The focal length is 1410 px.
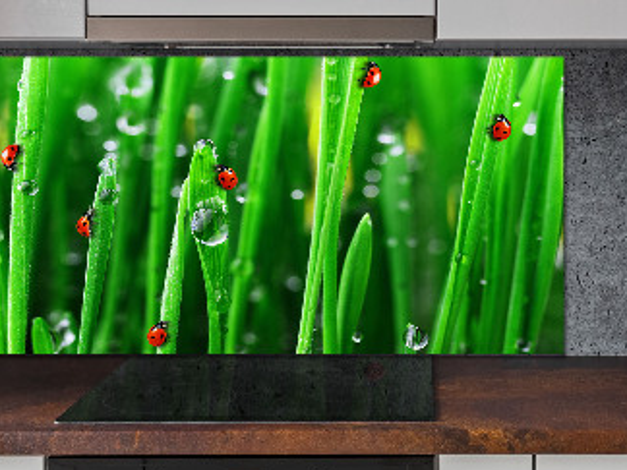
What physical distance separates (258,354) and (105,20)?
702 millimetres

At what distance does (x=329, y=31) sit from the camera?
2147 millimetres

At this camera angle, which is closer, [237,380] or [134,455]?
[134,455]

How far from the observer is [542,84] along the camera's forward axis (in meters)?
2.47

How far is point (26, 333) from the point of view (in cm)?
260

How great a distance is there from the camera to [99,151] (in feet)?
8.41

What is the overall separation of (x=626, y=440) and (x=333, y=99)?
3.07 ft

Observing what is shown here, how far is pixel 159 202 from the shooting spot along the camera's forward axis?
2.56m

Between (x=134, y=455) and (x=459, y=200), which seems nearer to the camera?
(x=134, y=455)

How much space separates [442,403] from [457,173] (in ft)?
1.92

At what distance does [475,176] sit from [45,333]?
827mm

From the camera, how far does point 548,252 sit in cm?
250

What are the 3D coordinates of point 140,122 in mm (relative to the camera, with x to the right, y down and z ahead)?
(-307, -201, 2550)

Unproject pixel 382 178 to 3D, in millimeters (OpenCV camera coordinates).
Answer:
(124, -100, 2510)

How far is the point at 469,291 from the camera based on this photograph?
8.24ft

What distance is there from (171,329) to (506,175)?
666 mm

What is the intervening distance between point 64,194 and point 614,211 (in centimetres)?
99

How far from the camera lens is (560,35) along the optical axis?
6.94 feet

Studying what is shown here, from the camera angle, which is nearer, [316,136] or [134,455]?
[134,455]

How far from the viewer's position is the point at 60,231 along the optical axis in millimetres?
2587

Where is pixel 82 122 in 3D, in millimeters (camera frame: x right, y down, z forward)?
(-411, -201, 2561)
